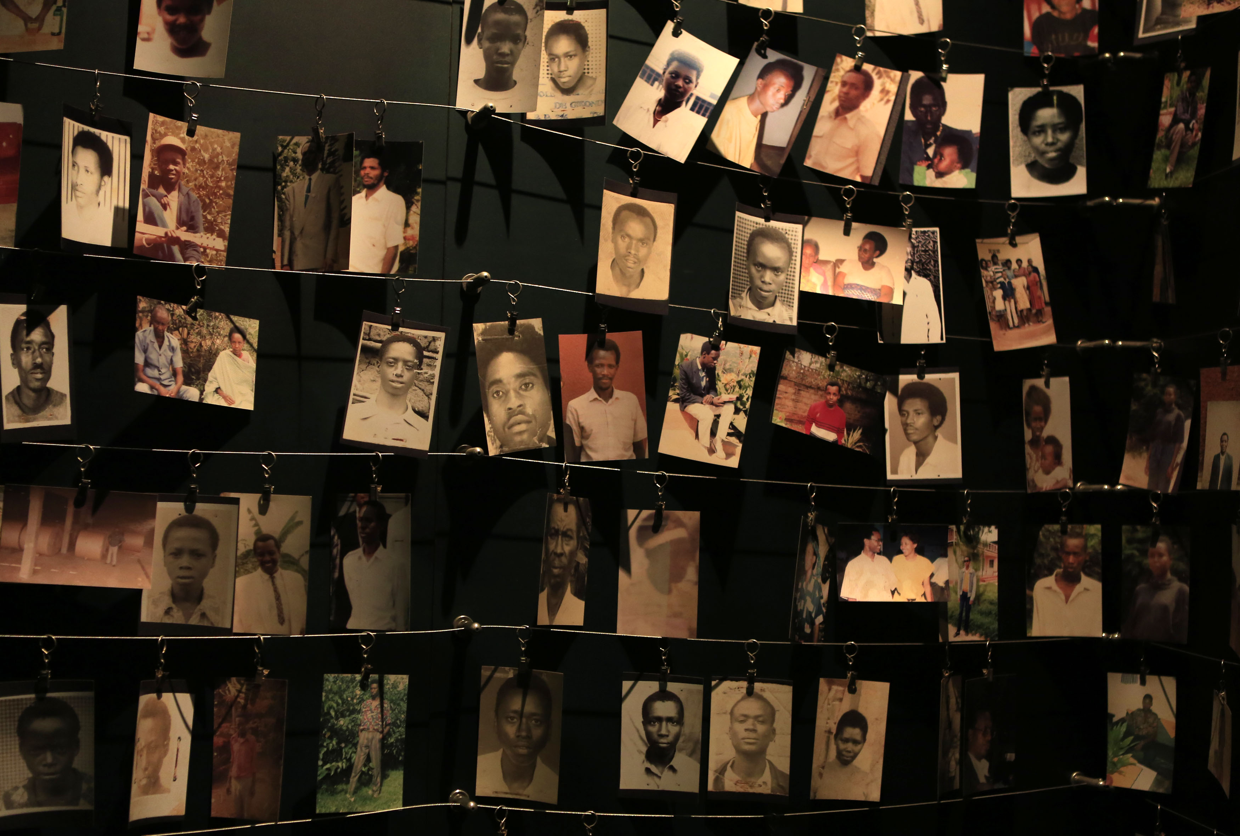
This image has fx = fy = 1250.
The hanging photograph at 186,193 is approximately 0.1 m in width.
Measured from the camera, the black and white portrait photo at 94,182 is 1.3 m away.
